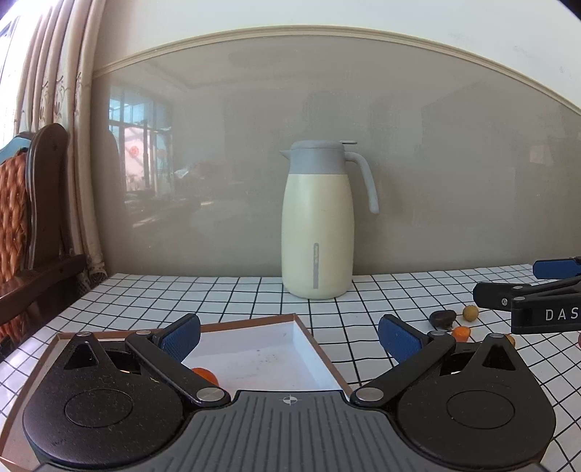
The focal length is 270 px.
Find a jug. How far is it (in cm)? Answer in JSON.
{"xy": [317, 205], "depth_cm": 43.1}
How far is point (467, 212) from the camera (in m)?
0.56
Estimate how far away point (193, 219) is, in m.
0.58
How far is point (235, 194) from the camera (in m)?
0.57
